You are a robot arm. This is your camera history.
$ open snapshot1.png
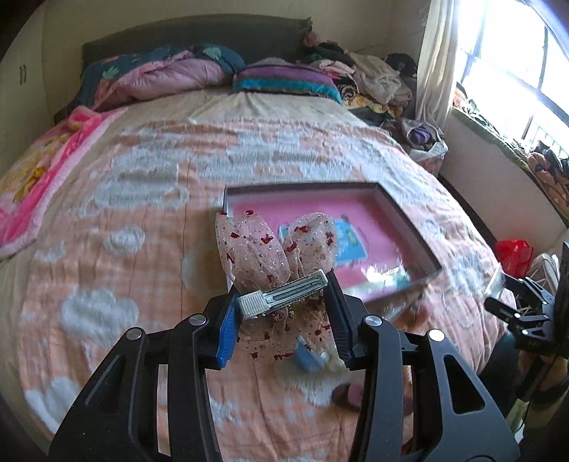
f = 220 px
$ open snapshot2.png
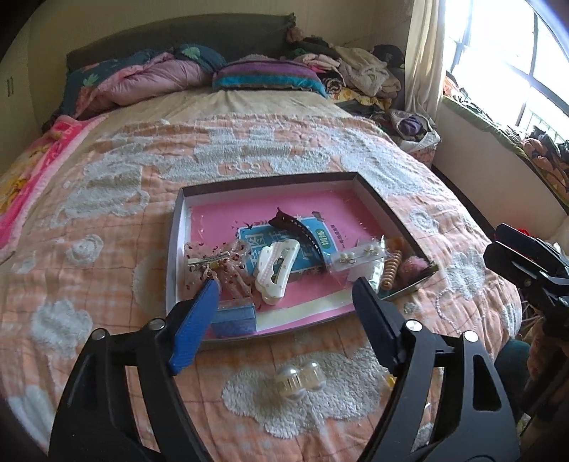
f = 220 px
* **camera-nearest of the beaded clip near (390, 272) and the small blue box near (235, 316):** The small blue box
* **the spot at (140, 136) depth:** 0.482 meters
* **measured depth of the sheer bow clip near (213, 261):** 0.221 meters
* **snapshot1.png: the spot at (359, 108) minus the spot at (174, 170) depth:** 1.045 meters
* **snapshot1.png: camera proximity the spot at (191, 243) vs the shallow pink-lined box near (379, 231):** The spot at (191, 243)
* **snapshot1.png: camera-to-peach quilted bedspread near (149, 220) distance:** 0.315 meters
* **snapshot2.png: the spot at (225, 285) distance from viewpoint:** 0.207 meters
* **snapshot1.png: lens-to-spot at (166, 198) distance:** 0.358 meters
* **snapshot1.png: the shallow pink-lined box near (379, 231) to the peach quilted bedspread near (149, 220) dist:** 0.394 meters
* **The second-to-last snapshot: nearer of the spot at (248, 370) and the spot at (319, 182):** The spot at (248, 370)
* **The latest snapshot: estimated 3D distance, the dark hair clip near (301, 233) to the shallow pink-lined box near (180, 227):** 0.158 meters
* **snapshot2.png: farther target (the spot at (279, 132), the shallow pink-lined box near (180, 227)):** The spot at (279, 132)
